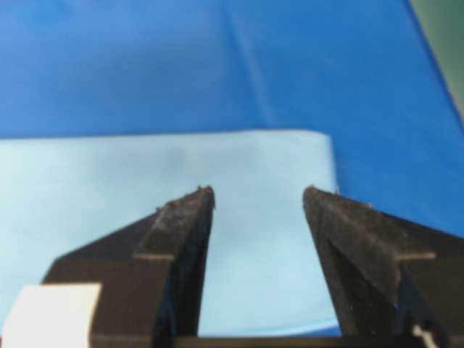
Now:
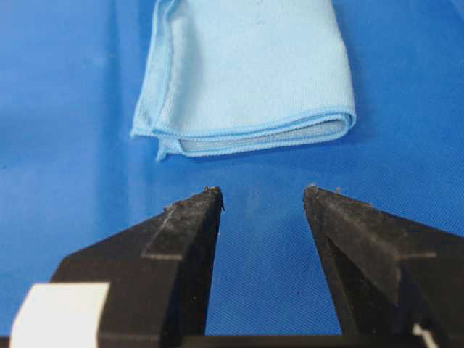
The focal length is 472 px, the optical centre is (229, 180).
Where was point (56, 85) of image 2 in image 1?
out of view
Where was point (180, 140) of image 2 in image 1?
out of view
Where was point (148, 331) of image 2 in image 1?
on the gripper
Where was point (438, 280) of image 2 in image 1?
on the gripper
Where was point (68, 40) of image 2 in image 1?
out of view
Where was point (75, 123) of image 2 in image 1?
out of view
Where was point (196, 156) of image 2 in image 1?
out of view
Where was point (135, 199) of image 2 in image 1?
out of view
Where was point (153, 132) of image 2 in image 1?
out of view
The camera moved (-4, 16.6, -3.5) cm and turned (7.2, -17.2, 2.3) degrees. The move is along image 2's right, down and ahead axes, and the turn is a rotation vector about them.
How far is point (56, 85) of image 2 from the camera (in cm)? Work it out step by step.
Same point in image 1: out of view, so can't triangulate
Depth by eye ≈ 39.6 cm
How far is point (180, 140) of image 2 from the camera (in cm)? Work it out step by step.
Same point in image 1: out of view, so can't triangulate
Depth by eye ≈ 33.4 cm
